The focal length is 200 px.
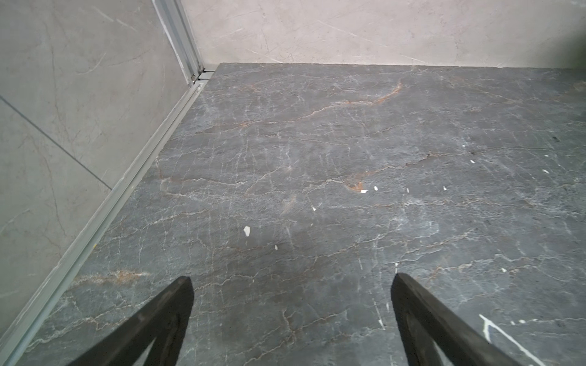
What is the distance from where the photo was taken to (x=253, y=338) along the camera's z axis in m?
0.153

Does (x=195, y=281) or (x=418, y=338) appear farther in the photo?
(x=195, y=281)

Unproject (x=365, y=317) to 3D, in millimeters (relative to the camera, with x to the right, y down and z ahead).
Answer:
(55, 103, 156)

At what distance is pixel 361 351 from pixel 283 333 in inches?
2.21

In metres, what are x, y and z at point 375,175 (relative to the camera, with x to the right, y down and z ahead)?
(0.095, 0.001, 0.235)

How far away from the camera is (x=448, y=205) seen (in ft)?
0.684

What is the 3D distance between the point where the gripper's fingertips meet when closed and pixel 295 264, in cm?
9.0

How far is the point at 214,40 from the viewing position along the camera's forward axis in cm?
41.4

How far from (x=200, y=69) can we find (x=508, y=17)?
564 mm

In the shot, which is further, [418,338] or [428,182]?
[428,182]

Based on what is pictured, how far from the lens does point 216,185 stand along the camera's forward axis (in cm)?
23.8

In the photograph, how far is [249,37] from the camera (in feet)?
1.316

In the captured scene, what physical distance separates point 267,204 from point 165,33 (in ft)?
1.272

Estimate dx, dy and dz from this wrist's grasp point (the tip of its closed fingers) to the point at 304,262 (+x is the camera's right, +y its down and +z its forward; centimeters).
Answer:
(1.1, 2.3, 8.7)

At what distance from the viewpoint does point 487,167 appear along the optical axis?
0.233 m

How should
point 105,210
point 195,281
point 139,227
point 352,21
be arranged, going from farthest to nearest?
point 352,21, point 105,210, point 139,227, point 195,281

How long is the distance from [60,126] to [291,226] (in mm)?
288

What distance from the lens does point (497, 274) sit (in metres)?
0.169

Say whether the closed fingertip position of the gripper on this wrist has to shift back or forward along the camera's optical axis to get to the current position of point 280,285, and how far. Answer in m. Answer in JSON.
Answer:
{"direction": "forward", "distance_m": 0.077}

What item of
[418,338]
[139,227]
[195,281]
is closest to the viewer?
[418,338]

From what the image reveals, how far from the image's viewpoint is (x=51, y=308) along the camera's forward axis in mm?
173

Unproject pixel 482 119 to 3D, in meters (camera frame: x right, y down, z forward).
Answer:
(0.260, -0.071, 0.281)

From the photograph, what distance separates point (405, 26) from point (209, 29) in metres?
0.363

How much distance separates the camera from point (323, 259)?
18.4 centimetres

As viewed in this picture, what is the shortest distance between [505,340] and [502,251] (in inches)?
2.64

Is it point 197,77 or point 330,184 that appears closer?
point 330,184

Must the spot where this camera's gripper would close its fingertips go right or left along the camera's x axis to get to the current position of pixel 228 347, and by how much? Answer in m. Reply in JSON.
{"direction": "left", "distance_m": 0.047}
